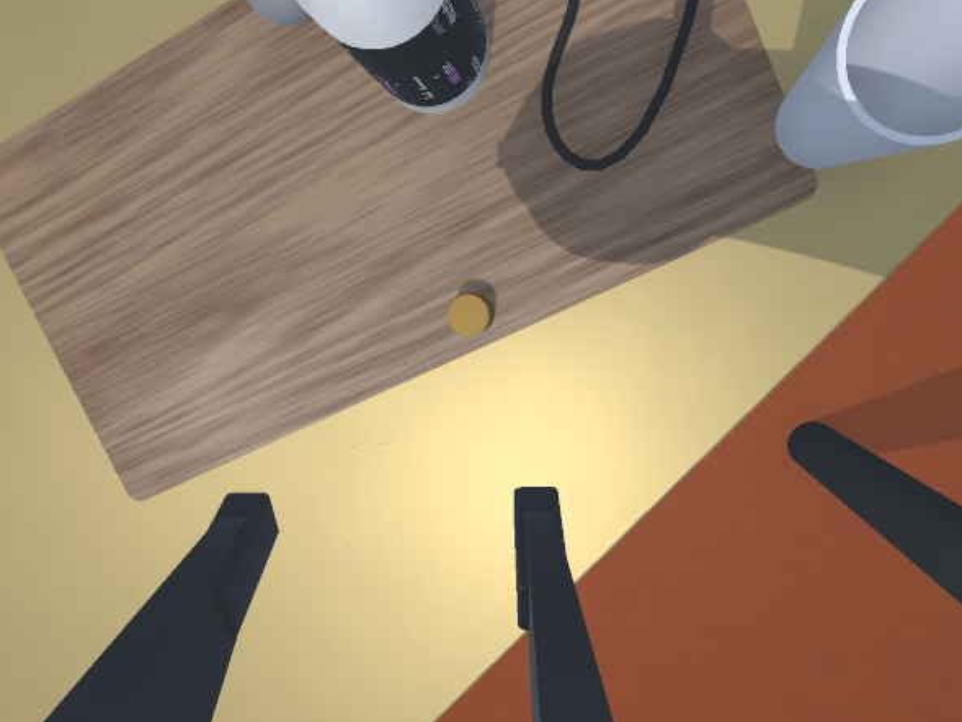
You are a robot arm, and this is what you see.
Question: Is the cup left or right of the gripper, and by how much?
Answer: 8 inches right

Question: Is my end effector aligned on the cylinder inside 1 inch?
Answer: no

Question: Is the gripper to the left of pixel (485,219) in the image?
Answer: yes

